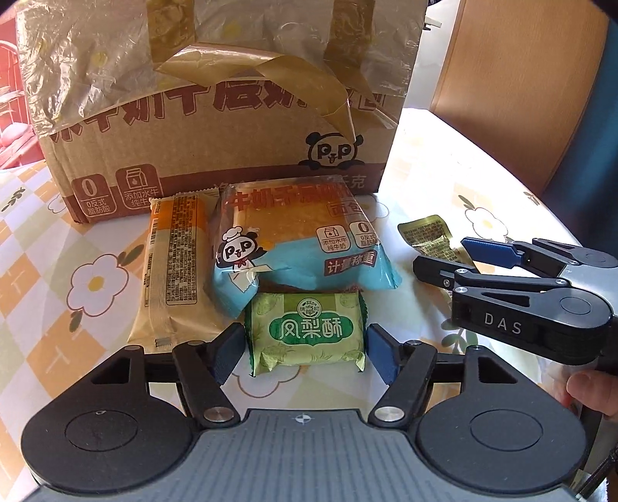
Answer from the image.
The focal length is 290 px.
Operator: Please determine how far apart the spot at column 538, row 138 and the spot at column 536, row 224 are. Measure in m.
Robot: The 3D distance between the spot at column 538, row 138 and the spot at column 536, row 224 comes to 0.263 meters.
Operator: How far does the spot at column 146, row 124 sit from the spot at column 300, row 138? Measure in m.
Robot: Measured point to point, the spot at column 300, row 138 and the spot at column 146, row 124 are 0.111 meters apart.
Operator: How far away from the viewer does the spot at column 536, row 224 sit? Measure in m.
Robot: From the viewpoint of this photo, the spot at column 536, row 224 is 0.272 meters away.
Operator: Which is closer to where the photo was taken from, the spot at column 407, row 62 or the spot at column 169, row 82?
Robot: In the depth comparison of the spot at column 407, row 62 and the spot at column 169, row 82, the closer one is the spot at column 169, row 82.
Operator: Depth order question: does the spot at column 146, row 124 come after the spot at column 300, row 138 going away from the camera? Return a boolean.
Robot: False
